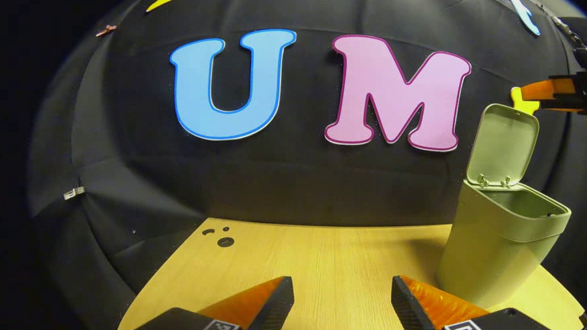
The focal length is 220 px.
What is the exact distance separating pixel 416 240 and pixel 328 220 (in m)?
0.275

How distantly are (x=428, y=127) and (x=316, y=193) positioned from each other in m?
0.353

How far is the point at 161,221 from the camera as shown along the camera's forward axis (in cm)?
65.3

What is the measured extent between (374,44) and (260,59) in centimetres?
25.5

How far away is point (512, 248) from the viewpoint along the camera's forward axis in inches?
6.56

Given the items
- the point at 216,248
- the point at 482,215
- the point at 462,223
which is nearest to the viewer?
the point at 482,215

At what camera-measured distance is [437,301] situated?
7.4cm

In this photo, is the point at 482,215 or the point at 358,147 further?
the point at 358,147

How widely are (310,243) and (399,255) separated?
0.246 metres

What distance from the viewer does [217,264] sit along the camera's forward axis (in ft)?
1.542

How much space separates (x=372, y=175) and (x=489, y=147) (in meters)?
0.301

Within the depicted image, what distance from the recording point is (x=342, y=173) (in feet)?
1.725

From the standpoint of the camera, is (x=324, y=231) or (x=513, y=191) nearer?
(x=513, y=191)

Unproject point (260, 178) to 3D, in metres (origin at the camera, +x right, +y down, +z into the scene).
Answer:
(-0.087, 0.038, 0.561)

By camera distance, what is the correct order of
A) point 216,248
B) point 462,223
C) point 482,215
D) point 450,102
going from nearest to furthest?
1. point 482,215
2. point 462,223
3. point 450,102
4. point 216,248

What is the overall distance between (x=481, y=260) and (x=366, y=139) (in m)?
0.388

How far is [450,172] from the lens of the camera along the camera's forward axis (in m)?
0.474

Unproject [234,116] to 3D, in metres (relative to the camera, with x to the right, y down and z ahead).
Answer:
(-0.143, -0.131, 0.486)

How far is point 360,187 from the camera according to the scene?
0.536 m

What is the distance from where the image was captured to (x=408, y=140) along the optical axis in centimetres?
46.5

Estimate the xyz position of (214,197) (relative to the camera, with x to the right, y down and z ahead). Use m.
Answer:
(-0.245, 0.103, 0.613)

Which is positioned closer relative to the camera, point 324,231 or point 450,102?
point 450,102

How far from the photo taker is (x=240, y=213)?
24.84 inches
